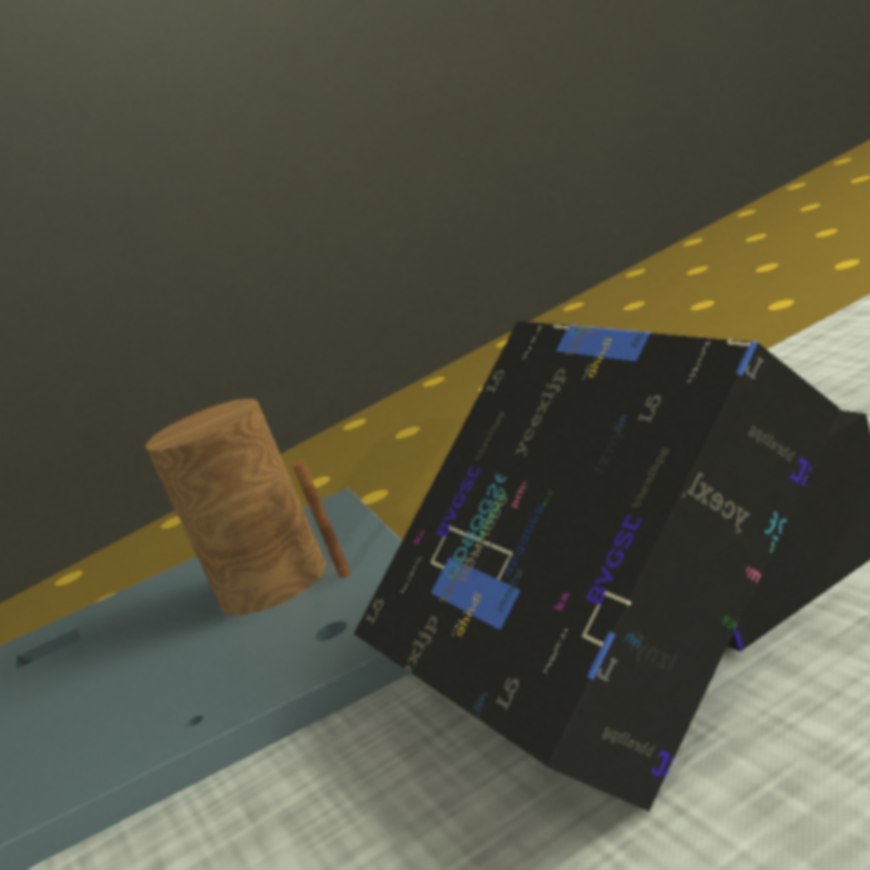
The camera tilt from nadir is 73 degrees.
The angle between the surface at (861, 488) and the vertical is 0 degrees.
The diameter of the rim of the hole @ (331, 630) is 1 cm.
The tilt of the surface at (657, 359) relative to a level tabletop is 37 degrees.
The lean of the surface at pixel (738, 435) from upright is 0 degrees.
